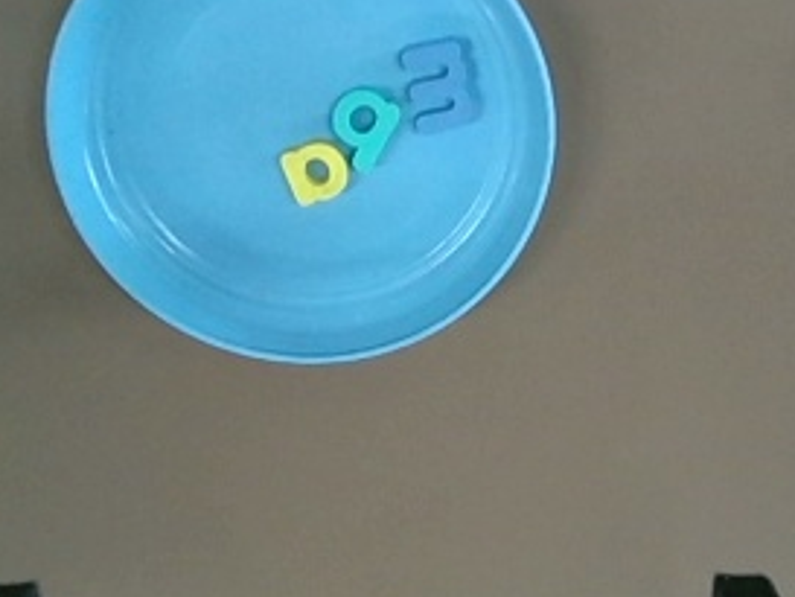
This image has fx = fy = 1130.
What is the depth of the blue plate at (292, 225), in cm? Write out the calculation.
Physical span ≈ 19.7 cm
Edges: (48, 120), (554, 120)
Span in the image = 554 − 48 = 506 px
Distance from the camera = focal length × physical span / span in the image = 1130 × 19.7 / 506 = 44.0 cm
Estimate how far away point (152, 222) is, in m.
0.467
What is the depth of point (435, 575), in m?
0.541
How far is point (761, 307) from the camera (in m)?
0.495
